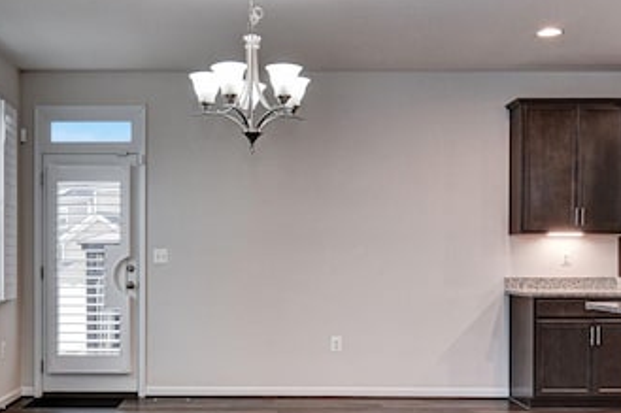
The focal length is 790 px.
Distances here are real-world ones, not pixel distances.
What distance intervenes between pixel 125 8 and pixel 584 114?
3544 millimetres

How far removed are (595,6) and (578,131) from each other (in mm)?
1521

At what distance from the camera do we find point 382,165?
20.9 ft

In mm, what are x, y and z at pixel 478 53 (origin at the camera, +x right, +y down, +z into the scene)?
(1205, -1099, 5922)

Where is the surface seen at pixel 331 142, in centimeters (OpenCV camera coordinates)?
(16, -50, 636)

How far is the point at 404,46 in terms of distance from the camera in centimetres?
567

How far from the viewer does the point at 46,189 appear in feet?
20.3

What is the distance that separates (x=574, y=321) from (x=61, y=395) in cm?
395

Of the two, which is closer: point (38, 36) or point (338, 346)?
point (38, 36)

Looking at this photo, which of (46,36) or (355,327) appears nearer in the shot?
(46,36)

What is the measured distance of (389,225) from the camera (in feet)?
20.8

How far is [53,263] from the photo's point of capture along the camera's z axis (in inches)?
243

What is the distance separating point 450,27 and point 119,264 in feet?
9.95

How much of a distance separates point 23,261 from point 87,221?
1.98 ft

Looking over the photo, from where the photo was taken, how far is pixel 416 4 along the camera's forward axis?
4747 millimetres

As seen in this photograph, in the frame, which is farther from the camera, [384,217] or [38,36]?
[384,217]

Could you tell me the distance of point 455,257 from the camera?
636 centimetres

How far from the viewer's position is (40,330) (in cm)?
611

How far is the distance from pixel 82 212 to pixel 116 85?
3.43ft

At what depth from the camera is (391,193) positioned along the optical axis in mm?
6363

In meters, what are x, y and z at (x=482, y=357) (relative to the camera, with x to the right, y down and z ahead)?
(1.35, 1.20, 6.33)
